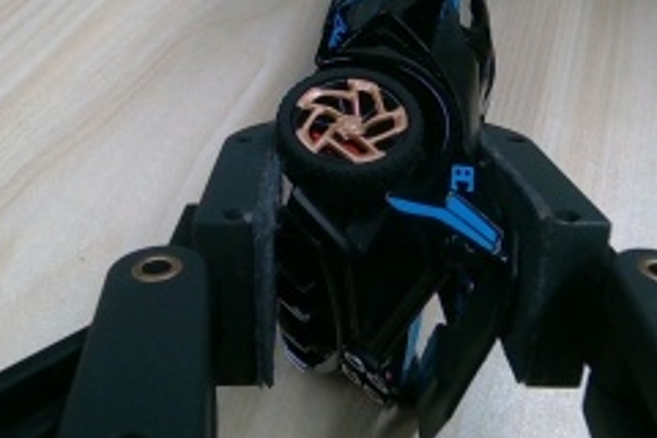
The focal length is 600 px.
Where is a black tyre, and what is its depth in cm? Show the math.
Location: (351, 124)
Endpoints: (277, 134), (422, 134)
Apparent size = 422 - 277 = 145 px
Physical size ≈ 1.9 cm
Distance from the camera = focal length · physical size / apparent size = 600 · 1.9 / 145 = 7.9 cm
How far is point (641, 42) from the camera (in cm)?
20.6
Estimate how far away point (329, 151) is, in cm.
7.9
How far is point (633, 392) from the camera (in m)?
0.06
